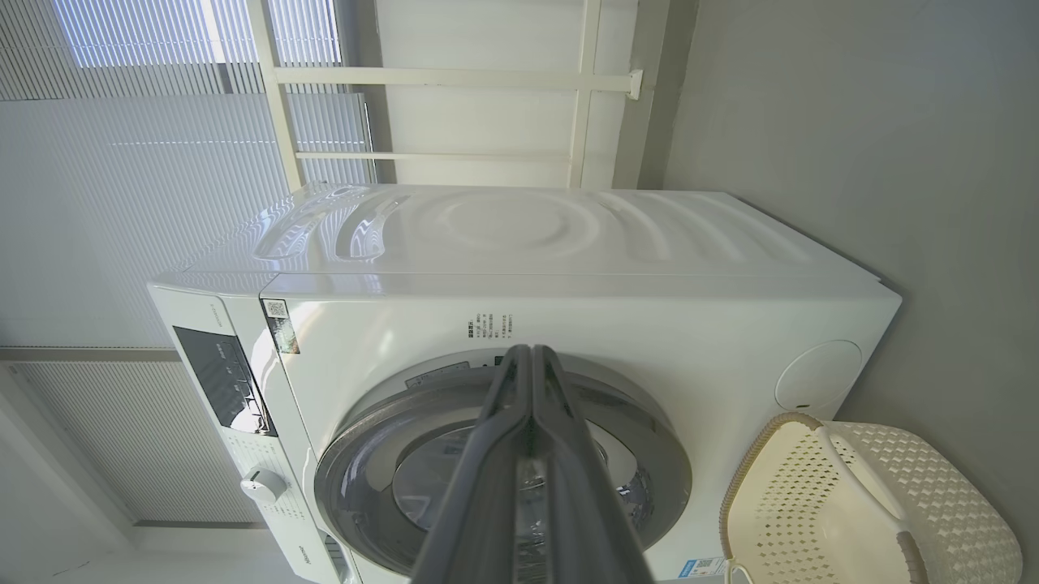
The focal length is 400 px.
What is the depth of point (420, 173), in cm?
109.9
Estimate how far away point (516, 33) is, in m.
0.961
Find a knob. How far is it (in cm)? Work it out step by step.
Position in the image: (261, 485)
Edge pixels: (248, 472), (278, 497)
Size in pixels = sqrt((278 - 248)**2 + (497 - 472)**2) = 39 px
True size ~ 5.0 cm
Depth = focal length * true size / size in pixels = 400 * 5.0 / 39 = 51.3 cm
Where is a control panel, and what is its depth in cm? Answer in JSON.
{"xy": [214, 372], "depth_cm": 42.4}
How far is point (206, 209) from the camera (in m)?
1.123
